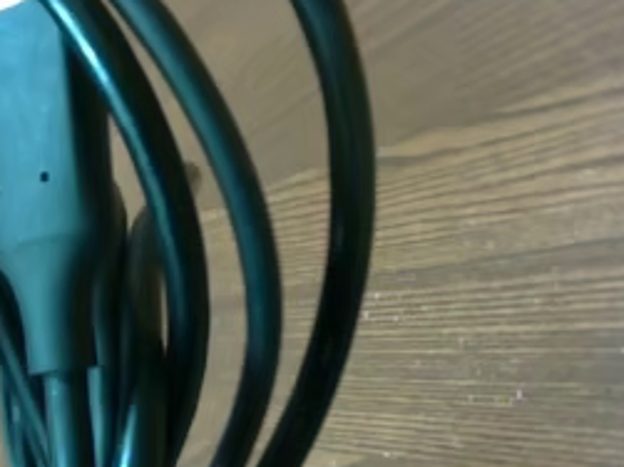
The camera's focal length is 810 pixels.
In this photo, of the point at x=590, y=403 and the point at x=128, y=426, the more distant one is the point at x=590, y=403.
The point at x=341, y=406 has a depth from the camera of 40.0cm.
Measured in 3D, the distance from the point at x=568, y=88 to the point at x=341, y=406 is 17.2cm.
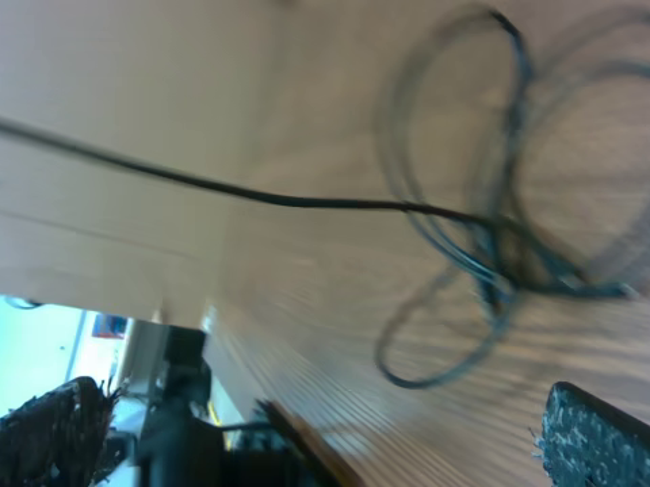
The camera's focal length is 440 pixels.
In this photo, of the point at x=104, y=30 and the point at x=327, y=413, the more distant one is the point at x=104, y=30.
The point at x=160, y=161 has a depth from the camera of 92.3cm.
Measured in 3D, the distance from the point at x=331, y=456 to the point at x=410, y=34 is 45.8cm.
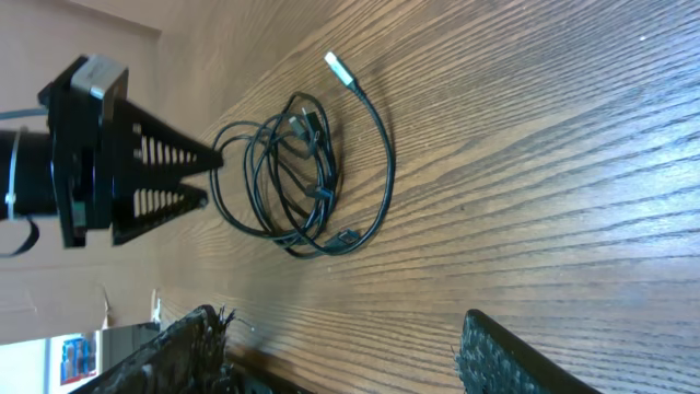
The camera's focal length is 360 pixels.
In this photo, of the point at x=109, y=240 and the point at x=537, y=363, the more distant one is the point at x=109, y=240.
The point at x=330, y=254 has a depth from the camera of 32.9cm.
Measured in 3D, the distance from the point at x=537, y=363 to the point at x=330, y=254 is 27.1cm.
